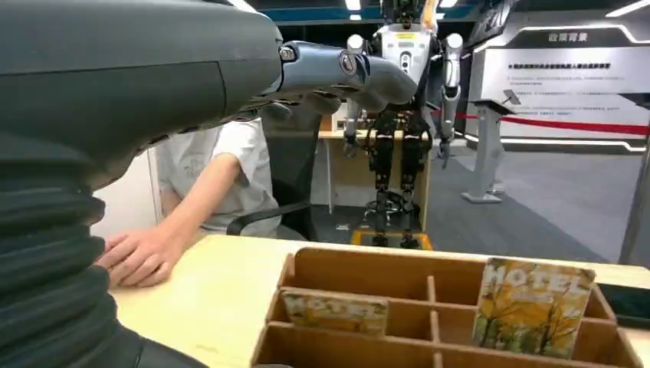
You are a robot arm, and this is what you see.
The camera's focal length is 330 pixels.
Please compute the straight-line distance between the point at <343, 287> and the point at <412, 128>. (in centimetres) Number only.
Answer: 193.1
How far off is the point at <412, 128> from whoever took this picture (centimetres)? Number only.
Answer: 204.6
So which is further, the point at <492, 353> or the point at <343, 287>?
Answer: point at <343, 287>
